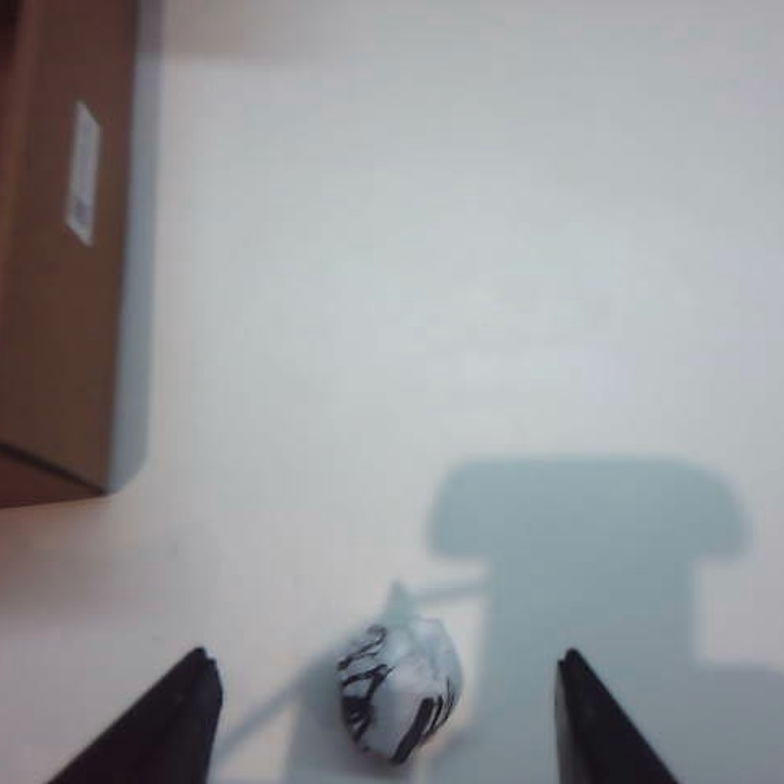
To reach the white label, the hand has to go left.
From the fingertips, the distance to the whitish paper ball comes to 9 cm.
